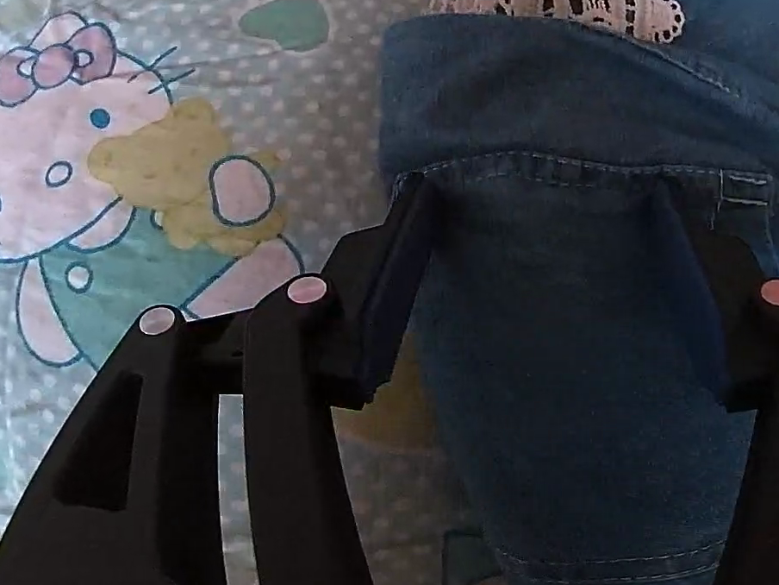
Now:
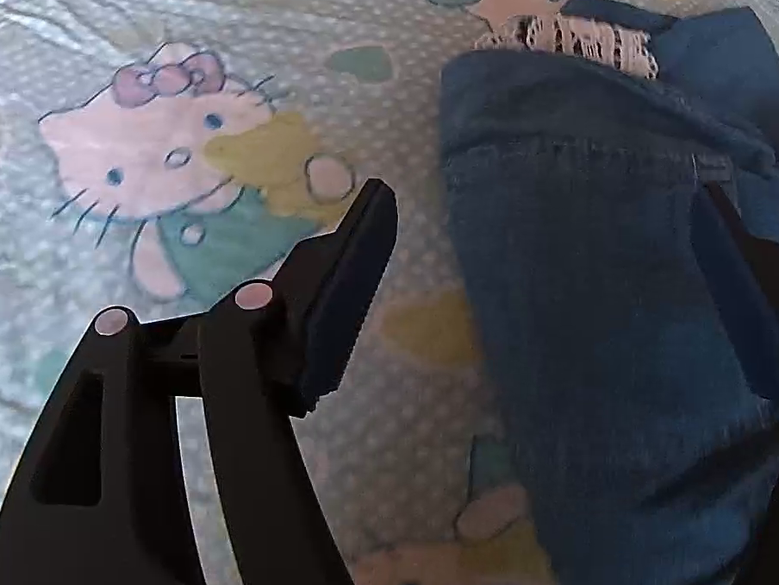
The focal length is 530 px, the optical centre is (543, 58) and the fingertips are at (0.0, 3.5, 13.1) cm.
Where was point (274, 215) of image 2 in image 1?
[174, 246]
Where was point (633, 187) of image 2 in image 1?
[639, 214]
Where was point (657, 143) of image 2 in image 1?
[674, 151]
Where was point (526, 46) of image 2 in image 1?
[499, 4]
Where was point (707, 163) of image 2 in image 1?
[739, 179]
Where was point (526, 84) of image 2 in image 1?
[497, 63]
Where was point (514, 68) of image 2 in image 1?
[481, 40]
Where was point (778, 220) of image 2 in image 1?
out of view
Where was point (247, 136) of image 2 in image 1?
[139, 137]
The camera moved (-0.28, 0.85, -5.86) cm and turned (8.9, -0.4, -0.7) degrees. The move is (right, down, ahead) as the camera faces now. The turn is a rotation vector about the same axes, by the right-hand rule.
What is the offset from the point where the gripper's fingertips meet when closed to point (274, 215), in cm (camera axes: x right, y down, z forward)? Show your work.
In image 1: (174, 246)
Lens distortion: too large to triangulate
Depth ≈ 14.9 cm
Right of the camera ≈ -8.6 cm
Down from the camera ≈ 5.0 cm
From the fingertips = (right, down, depth) - fingertips = (-8.6, 5.0, 14.9) - (0.0, 3.5, 13.1) = (-8.6, 1.5, 1.8) cm
Between the fingers? no
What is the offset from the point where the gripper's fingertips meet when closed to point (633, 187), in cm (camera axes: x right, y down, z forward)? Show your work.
In image 1: (639, 214)
Lens distortion: small
With the camera's turn undone = (639, 214) rotated by (-8.9, 0.4, 0.7) degrees = (646, 310)
Shift in y = 310 - 187 = 123 px
Pixels from centre = 310 - 58 = 252 px
Depth = (focal length · move down - pixels from centre · move ahead) / shift = (530 · 0.85 - 252 · (-5.86)) / 123 = (450.5 - (-1476.72)) / 123 = 1927.22 / 123 = 15.7 cm
Right of the camera ≈ 2.8 cm
Down from the camera ≈ 3.9 cm
From the fingertips = (right, down, depth) - fingertips = (2.8, 3.9, 15.7) - (0.0, 3.5, 13.1) = (2.8, 0.4, 2.6) cm
Between the fingers? no
